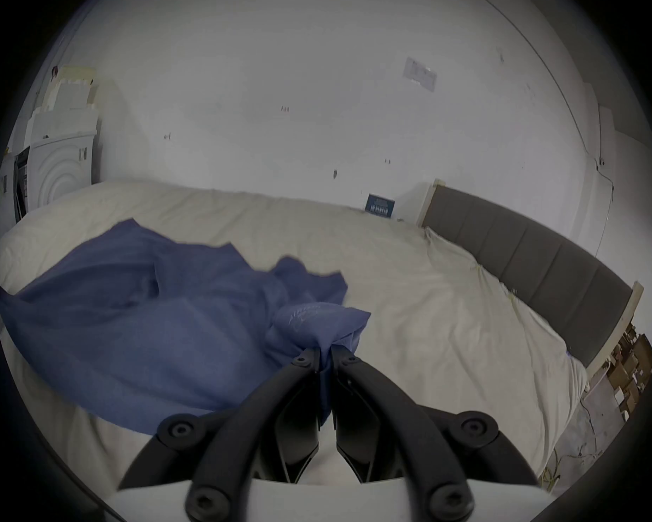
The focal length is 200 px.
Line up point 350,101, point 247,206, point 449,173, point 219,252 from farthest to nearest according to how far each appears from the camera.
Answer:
point 449,173
point 350,101
point 247,206
point 219,252

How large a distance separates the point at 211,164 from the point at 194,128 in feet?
0.788

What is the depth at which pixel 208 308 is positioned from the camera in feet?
0.700

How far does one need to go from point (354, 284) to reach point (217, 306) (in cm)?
24.8

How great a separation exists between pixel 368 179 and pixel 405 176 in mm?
240

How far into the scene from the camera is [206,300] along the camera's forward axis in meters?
0.224

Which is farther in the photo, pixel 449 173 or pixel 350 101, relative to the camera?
pixel 449 173

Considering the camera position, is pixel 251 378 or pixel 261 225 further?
pixel 261 225

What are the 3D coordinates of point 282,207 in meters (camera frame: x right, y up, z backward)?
(-0.172, 0.211, -0.761)

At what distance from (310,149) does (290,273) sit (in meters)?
0.844

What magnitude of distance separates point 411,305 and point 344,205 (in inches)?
33.47

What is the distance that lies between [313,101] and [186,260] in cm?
97.4

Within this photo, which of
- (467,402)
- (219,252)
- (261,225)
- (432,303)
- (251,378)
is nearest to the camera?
(251,378)

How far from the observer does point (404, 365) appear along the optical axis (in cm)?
23.7

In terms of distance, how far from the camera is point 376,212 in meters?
1.155

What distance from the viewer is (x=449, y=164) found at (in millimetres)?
1055

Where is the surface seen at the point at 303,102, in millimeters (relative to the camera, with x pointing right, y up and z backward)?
(-115, 796, -805)

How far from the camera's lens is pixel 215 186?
3.048ft

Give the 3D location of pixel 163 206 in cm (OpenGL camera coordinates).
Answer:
(-53.2, 17.8, -49.9)

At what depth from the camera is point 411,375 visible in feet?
0.734

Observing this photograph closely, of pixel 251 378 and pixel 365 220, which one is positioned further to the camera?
pixel 365 220

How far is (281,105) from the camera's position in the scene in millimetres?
794

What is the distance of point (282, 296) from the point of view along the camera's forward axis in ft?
0.897
